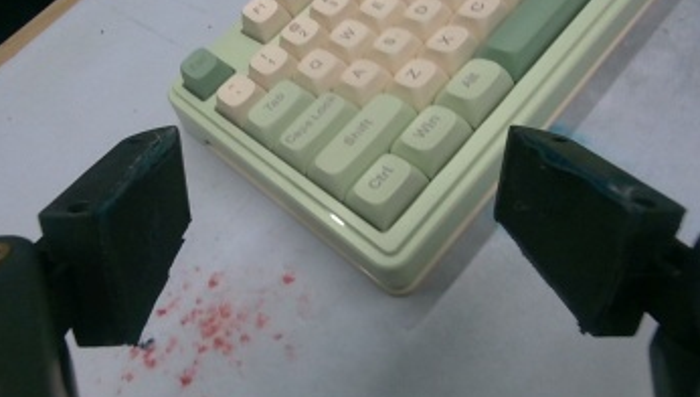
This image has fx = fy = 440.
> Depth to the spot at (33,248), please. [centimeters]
Close to 6.8cm.
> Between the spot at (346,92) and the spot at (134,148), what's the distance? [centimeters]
Around 9.2cm, point to point.
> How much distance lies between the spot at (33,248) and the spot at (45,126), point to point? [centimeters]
I'd say 25.0cm.
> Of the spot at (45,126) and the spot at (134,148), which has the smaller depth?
The spot at (134,148) is nearer the lens.
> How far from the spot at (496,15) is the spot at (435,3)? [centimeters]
Roughly 2.4cm in a straight line.
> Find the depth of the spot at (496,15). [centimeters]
The spot at (496,15) sits about 16.2cm away.
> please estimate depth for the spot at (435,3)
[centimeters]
The spot at (435,3) sits about 17.1cm away.
